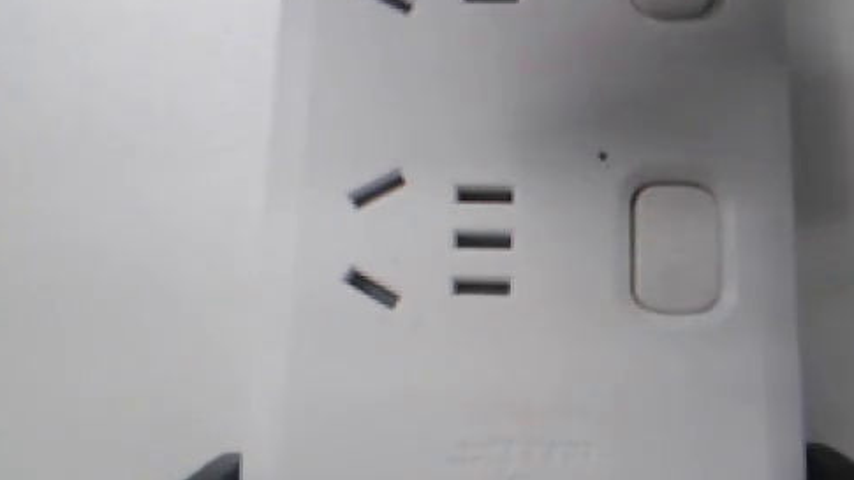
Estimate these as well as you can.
Q: Give me a length estimate for the switch near x=678, y=257. In cm, please. Tell me briefly.
A: About 1.7 centimetres.
Q: Do you know how wide the switch near x=678, y=257 is? In cm, please. Tell me briefly.
A: Just about 1.1 centimetres.
Q: From the camera, how far is the power strip? In cm, please. Tell me briefly.
A: Somewhere near 10.4 centimetres.
